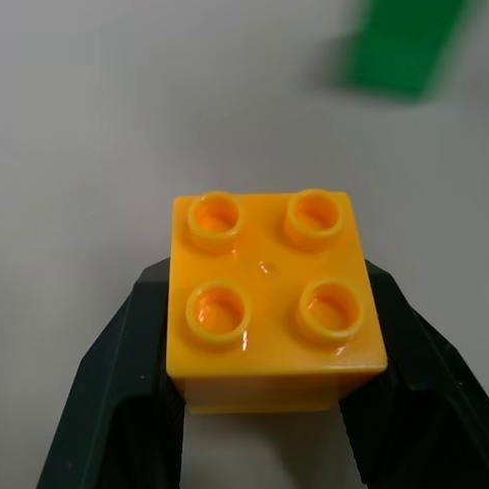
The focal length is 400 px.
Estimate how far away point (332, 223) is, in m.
0.073
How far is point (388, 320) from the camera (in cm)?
6.8
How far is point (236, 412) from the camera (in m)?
0.082
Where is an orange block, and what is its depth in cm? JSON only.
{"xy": [273, 323], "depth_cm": 6.5}
